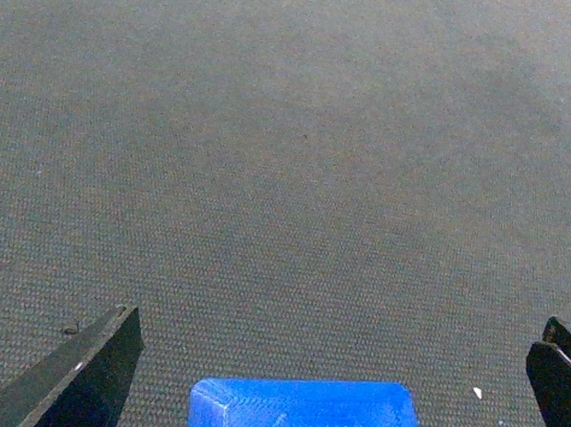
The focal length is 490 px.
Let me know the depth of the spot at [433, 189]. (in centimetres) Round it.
26
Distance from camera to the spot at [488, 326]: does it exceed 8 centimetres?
Yes.
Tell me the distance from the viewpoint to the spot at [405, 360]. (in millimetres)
179
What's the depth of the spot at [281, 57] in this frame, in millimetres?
345
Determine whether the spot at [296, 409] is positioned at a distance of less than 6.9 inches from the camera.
Yes.
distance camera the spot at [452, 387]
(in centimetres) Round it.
17
